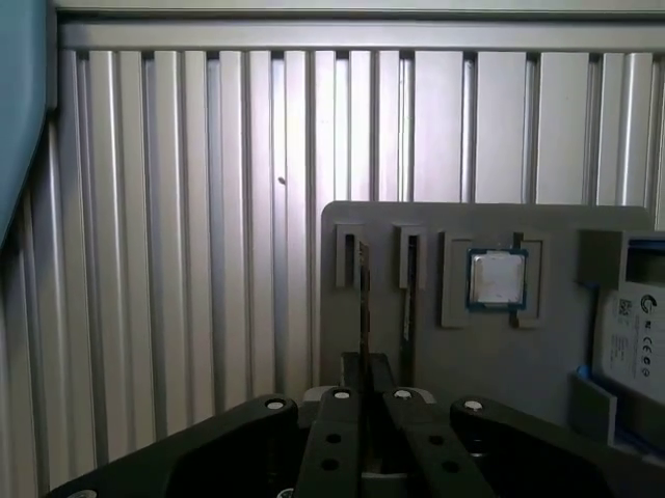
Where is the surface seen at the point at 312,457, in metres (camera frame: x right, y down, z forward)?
(-0.004, 0.040, 0.081)

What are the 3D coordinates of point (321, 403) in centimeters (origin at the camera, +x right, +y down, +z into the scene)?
(-0.3, 4.0, 11.1)

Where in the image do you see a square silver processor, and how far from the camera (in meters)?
(497, 278), 0.242 meters

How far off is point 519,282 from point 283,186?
154 millimetres

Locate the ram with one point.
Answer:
(363,297)

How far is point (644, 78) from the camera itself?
25.3 cm

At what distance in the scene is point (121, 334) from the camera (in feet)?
0.862

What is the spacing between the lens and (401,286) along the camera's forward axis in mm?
233

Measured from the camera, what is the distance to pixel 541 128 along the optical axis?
0.836 feet

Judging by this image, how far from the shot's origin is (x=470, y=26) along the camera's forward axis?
25.0 cm

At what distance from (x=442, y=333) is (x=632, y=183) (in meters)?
0.155

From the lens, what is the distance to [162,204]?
0.843 feet

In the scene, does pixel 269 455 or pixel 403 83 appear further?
pixel 403 83

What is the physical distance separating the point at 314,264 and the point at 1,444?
0.239 metres

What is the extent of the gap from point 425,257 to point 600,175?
12.9cm

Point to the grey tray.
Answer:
[541, 363]

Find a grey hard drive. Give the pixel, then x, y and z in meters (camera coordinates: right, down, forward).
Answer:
(632,332), at (0.163, 0.043, 0.221)

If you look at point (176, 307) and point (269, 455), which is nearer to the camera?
point (269, 455)

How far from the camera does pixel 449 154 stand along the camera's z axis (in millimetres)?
256

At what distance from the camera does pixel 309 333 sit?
0.264 metres
